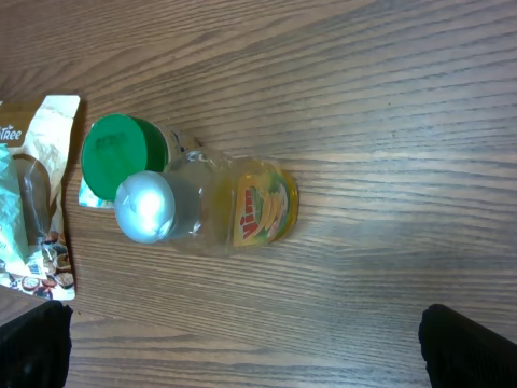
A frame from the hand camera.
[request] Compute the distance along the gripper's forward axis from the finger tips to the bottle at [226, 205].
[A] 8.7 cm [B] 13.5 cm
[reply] [A]
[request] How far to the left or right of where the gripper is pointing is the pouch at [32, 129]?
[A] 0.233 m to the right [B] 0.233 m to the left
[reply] [B]
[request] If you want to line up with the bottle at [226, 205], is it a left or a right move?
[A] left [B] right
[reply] [A]
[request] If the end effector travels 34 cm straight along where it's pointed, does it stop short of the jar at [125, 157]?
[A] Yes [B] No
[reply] [B]
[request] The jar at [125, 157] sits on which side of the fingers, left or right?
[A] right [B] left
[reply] [B]
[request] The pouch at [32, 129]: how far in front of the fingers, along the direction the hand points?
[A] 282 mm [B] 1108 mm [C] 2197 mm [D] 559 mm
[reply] [A]
